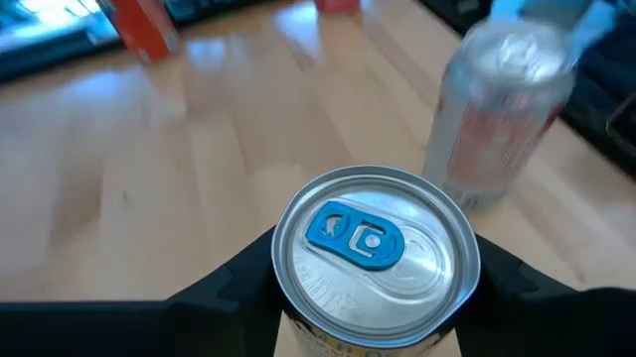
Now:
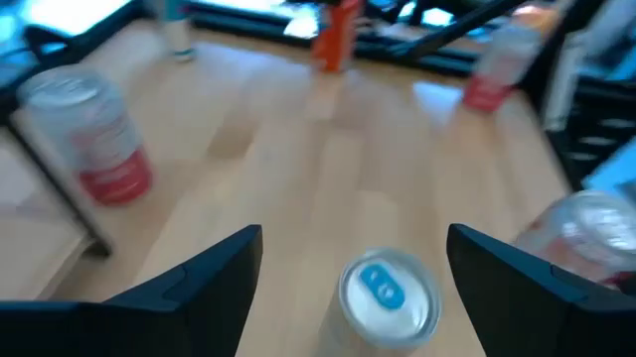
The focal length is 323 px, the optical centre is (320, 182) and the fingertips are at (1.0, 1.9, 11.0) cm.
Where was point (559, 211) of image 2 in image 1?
[456, 74]
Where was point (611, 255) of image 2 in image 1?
[536, 92]
